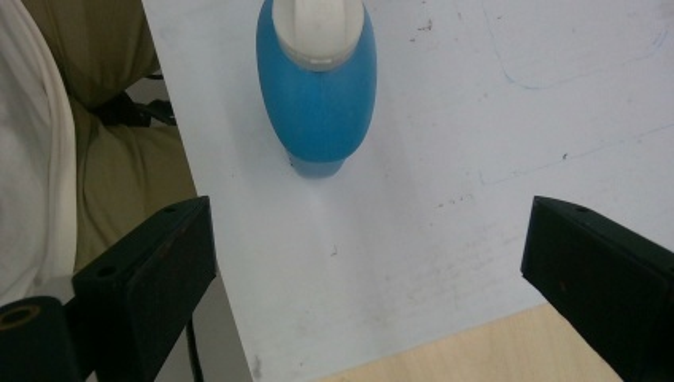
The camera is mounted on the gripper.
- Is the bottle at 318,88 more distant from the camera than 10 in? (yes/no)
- no
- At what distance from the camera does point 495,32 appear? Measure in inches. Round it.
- 13 in
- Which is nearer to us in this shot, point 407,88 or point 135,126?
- point 407,88
